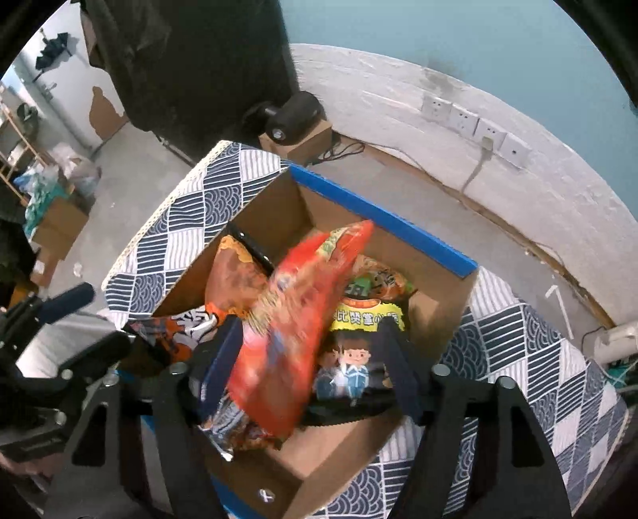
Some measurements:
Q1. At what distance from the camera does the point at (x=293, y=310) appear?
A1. Approximately 14.3 cm

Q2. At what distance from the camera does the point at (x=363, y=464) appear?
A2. Approximately 12.6 cm

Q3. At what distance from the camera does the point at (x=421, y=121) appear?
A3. Approximately 61.8 cm

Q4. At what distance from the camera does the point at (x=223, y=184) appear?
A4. Approximately 40.8 cm

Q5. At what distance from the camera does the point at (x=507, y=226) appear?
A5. Approximately 64.3 cm

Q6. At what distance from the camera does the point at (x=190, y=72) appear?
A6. Approximately 48.8 cm

